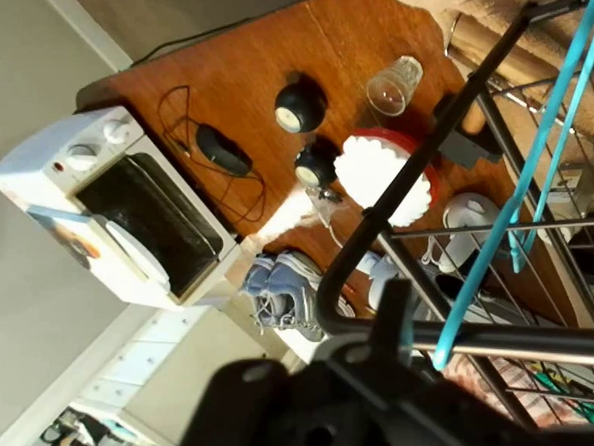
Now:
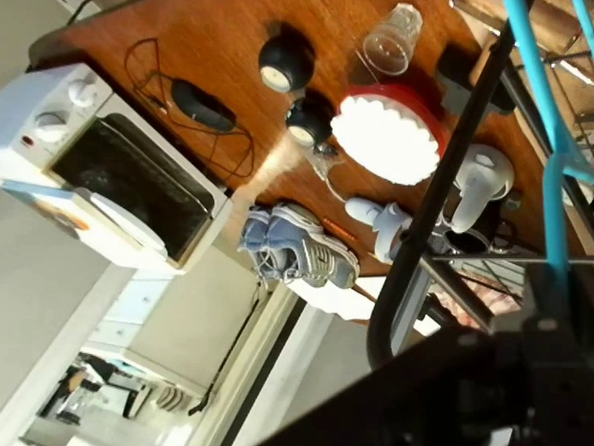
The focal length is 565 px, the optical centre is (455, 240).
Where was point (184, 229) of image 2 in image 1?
[190, 269]
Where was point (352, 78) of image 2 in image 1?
[358, 125]
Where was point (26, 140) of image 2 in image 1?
[57, 166]
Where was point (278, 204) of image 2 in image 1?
[283, 252]
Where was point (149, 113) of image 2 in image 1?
[174, 156]
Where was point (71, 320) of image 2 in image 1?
[72, 367]
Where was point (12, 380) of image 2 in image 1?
[2, 422]
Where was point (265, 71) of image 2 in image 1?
[279, 112]
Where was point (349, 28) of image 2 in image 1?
[358, 78]
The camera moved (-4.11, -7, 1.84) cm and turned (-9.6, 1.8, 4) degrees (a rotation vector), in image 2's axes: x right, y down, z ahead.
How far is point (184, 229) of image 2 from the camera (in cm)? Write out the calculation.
Same point in image 1: (190, 269)
Lens distortion: small
With the camera's turn undone = (190, 269) rotated by (9.6, -1.8, -4) degrees = (167, 193)
Shift in y = 193 - 229 = -36 px
Pixels from centre = 193 - 240 = -47 px
Depth = (focal length * move down - pixels from centre * move ahead) / shift = (565 * (-7) - (-47) * 1.84) / (-36) = (-3955 - (-86.48)) / (-36) = -3868.52 / (-36) = 107.5 cm
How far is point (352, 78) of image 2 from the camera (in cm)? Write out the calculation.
Same point in image 1: (358, 125)
Lens distortion: small
With the camera's turn undone = (358, 125) rotated by (9.6, -1.8, -4) degrees = (323, 29)
Shift in y = 29 - 78 = -49 px
Pixels from centre = 29 - 240 = -211 px
Depth = (focal length * move down - pixels from centre * move ahead) / shift = (565 * (-7) - (-211) * 1.84) / (-49) = (-3955 - (-388.24)) / (-49) = -3566.76 / (-49) = 72.8 cm
